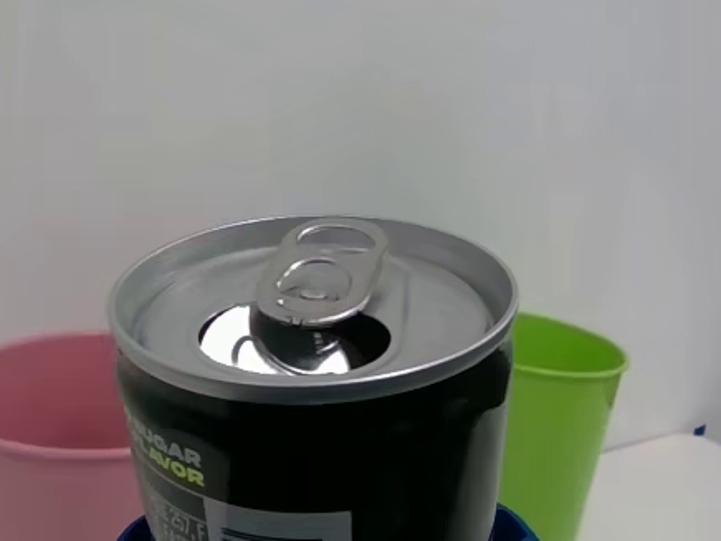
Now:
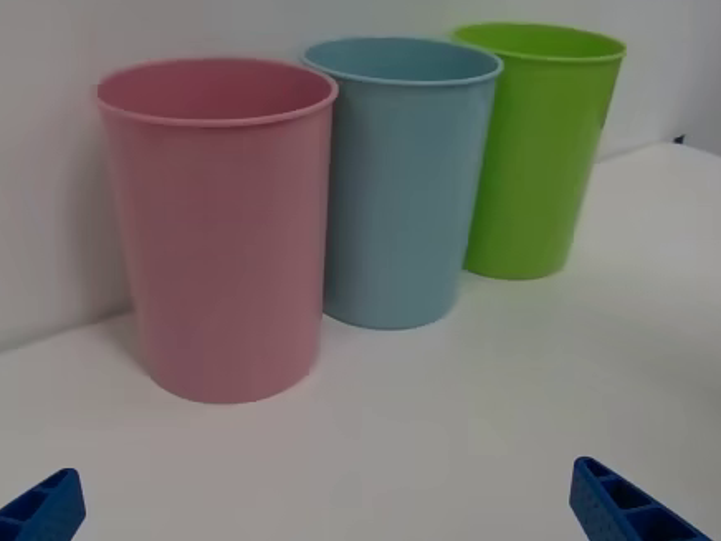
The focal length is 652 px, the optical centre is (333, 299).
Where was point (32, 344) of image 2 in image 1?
out of view
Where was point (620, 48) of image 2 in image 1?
[621, 362]
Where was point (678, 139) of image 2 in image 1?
[699, 430]
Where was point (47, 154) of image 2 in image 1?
out of view
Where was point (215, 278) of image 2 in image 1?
out of view
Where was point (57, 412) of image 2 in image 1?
out of view
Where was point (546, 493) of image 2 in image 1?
out of view
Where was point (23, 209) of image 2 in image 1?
out of view
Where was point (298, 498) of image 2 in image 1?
out of view
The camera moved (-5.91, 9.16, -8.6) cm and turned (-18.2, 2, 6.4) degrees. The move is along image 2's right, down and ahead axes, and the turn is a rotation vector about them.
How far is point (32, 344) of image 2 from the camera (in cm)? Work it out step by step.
In image 1: out of view, so can't triangulate
Depth ≈ 56.2 cm
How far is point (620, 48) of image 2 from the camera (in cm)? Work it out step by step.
In image 1: (621, 362)
Lens distortion: small
Corrected for the turn = (621, 362) rotated by (18.2, -2, -6.4) degrees = (595, 121)
Shift in y = 121 - 48 = 73 px
Pixels from centre = 121 - 299 = -178 px
Depth = (focal length × move down - pixels from centre × move ahead) / shift = (652 × 9.16 - (-178) × (-8.6)) / 73 = (5972.32 - 1530.8) / 73 = 4441.52 / 73 = 60.8 cm
